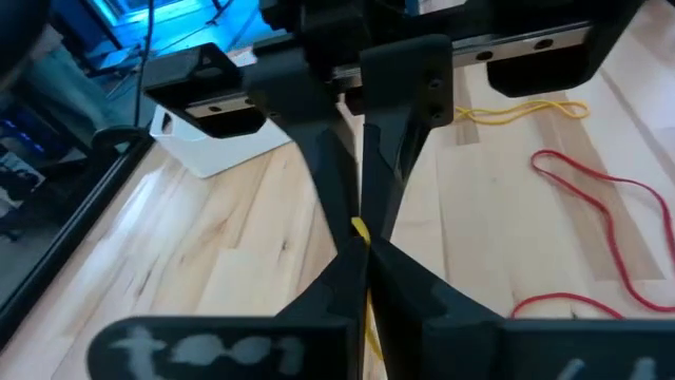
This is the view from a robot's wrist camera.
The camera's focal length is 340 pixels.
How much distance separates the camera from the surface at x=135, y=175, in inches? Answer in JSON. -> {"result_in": 19.9}
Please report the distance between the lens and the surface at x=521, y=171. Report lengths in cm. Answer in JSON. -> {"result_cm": 30.1}
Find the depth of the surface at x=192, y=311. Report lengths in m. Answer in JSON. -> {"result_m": 0.309}
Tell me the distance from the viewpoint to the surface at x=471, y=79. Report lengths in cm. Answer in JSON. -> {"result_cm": 41.3}
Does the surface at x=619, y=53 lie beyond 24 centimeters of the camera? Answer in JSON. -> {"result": true}
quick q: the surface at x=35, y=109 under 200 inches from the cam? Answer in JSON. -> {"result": true}
